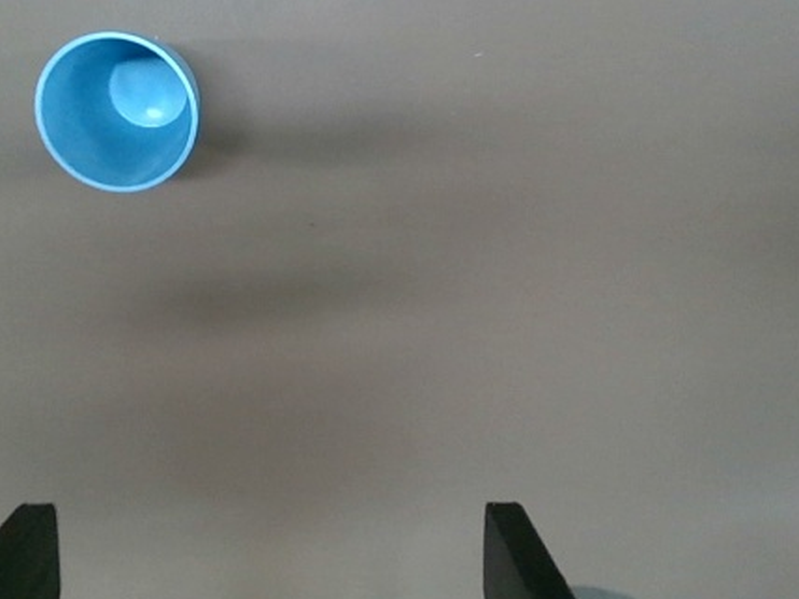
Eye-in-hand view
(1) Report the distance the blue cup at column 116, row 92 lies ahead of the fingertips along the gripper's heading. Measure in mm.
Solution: Roughly 295 millimeters
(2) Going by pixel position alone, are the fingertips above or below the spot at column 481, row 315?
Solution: Below
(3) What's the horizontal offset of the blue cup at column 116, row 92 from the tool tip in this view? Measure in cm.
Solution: Left 11.5 centimeters
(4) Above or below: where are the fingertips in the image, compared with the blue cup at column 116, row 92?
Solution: Below
